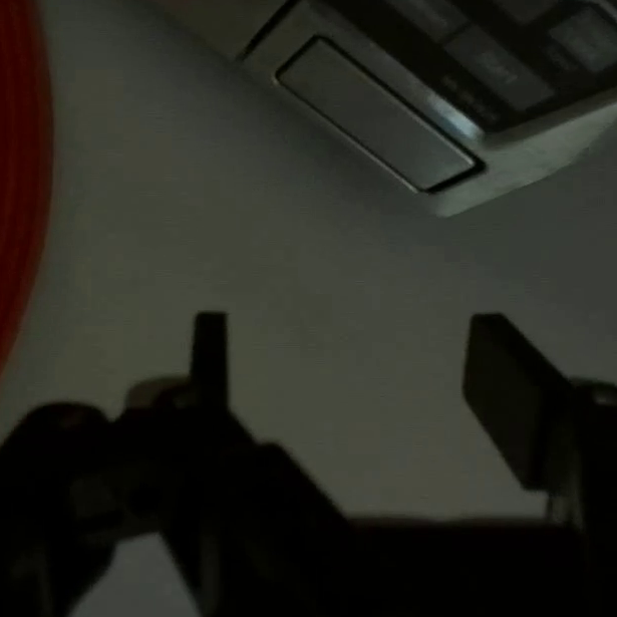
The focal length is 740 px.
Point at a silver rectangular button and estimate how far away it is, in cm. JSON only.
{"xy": [324, 77], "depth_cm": 21.8}
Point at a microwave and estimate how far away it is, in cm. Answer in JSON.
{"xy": [467, 32], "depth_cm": 18.2}
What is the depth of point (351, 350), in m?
0.254
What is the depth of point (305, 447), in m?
0.239
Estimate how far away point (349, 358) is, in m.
0.253
